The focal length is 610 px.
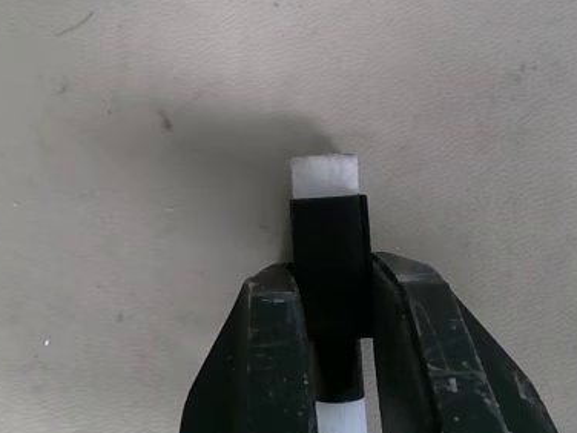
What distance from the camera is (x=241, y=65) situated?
0.116m

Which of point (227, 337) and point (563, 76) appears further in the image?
point (563, 76)

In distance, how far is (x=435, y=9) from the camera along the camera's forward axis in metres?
0.116

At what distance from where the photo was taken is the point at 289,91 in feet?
0.380

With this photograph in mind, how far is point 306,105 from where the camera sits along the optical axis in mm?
116

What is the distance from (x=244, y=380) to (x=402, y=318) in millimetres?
23

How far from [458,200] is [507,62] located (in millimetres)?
28

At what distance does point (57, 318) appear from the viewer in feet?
0.379

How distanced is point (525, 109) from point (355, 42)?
1.37 inches

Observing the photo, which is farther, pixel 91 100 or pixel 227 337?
pixel 91 100

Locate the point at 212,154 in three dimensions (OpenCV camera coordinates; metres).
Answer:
(-0.014, -0.012, 0.115)

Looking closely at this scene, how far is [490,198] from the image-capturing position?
115mm

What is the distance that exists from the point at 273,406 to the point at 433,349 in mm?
21

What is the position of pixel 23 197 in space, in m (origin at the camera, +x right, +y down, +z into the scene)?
(-0.051, -0.004, 0.116)

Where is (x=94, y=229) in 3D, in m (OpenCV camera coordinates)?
(-0.037, 0.003, 0.115)

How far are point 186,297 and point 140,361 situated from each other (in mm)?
15

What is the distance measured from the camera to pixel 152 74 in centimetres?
11.7

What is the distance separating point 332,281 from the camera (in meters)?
0.096

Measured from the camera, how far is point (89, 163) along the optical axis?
0.116 metres
